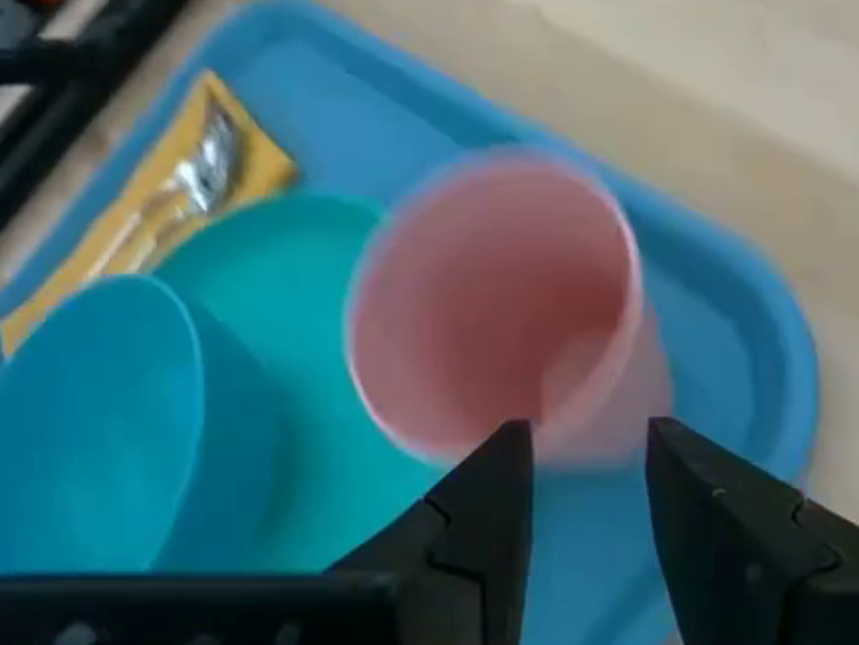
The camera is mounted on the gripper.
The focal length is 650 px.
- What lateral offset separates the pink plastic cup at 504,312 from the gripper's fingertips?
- 18 millimeters to the left
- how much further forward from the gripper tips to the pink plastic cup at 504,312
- ~109 millimeters
